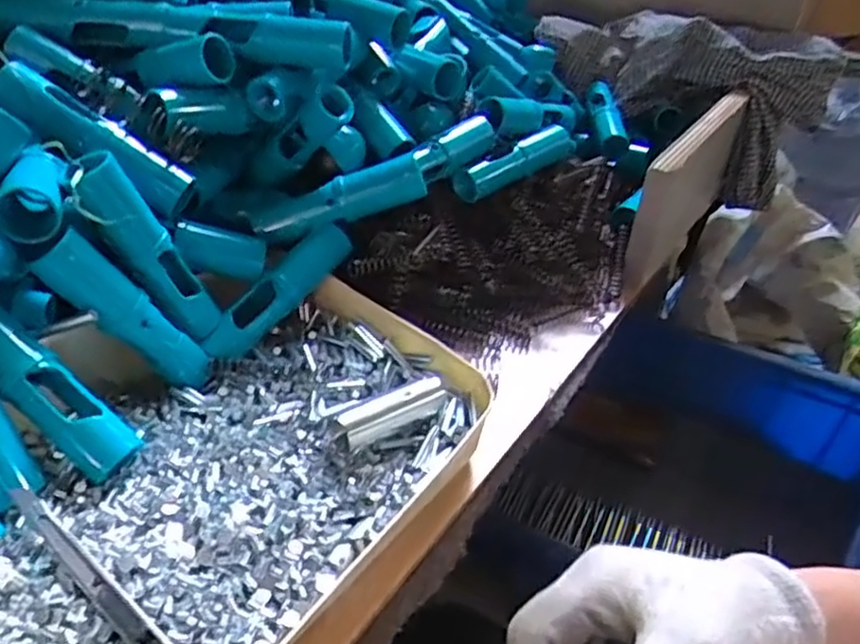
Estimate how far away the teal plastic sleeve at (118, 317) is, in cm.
39.5
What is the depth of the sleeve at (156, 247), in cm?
39.4
